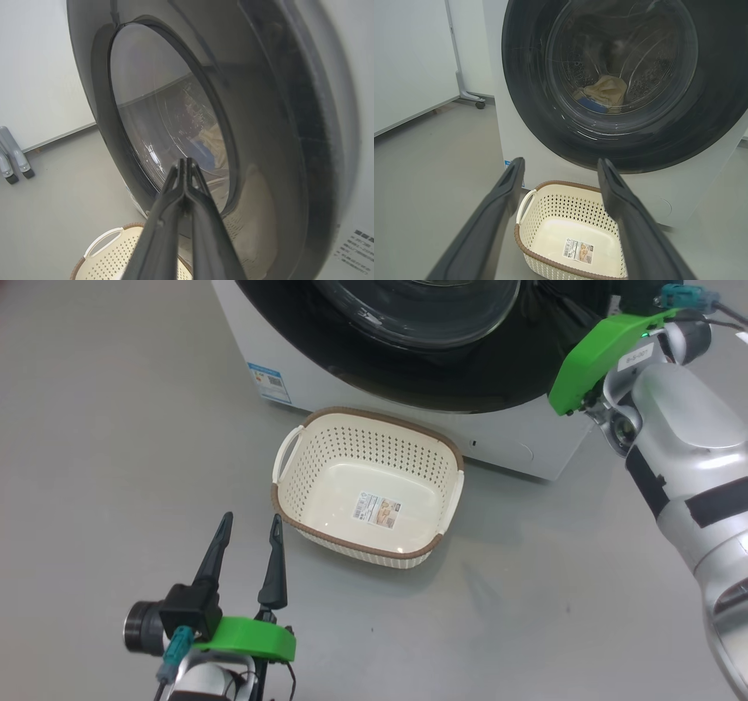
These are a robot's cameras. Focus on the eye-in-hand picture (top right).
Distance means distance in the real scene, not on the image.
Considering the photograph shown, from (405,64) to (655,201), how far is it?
1.30 meters

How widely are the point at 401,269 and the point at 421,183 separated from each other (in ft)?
1.09

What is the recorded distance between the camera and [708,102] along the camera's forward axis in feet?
1.09

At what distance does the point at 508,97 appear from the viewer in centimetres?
49.7

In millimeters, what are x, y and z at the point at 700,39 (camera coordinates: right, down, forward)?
(233, -170, 306)

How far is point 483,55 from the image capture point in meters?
1.26

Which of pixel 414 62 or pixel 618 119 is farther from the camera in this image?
pixel 414 62

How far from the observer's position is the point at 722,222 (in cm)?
62.6

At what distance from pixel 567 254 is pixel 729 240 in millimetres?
507

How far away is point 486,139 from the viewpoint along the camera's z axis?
3.313ft

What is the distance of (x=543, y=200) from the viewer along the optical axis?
1.876 ft

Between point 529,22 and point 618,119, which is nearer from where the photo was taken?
point 529,22

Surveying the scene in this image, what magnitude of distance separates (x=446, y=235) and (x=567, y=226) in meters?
0.36

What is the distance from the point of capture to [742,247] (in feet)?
1.81

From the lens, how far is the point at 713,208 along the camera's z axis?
67.2 cm

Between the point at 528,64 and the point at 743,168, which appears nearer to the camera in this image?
the point at 528,64

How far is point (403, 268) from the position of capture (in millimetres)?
473

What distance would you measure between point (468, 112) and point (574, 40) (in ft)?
3.54

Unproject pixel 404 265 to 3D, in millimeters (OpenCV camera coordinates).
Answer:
(-410, 331, 479)

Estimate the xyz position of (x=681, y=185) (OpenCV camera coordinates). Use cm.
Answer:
(30.9, 11.9, 48.6)

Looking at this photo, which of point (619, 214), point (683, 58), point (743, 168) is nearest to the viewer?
point (619, 214)

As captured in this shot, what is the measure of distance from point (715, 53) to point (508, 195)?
0.39 m

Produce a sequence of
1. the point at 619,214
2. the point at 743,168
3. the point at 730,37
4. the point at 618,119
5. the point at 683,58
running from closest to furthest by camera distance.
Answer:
the point at 619,214 < the point at 730,37 < the point at 683,58 < the point at 618,119 < the point at 743,168
